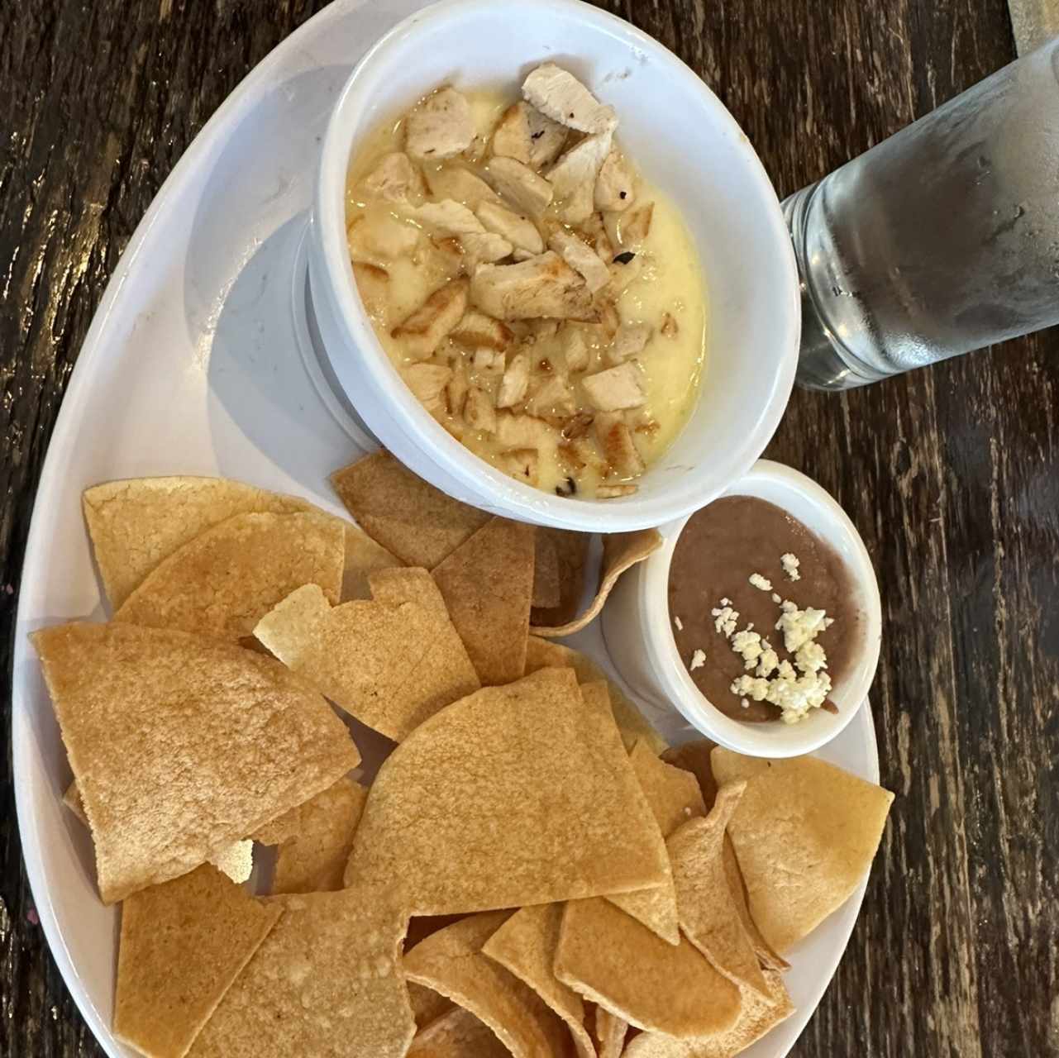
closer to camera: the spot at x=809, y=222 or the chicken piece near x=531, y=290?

The chicken piece near x=531, y=290.

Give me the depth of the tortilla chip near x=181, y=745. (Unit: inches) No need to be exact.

14in.

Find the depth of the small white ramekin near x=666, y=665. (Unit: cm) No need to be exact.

38cm.

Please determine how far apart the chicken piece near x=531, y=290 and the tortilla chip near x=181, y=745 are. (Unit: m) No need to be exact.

0.13m.

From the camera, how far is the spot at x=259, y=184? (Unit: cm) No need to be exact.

38cm.

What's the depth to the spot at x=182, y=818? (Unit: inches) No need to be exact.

14in.

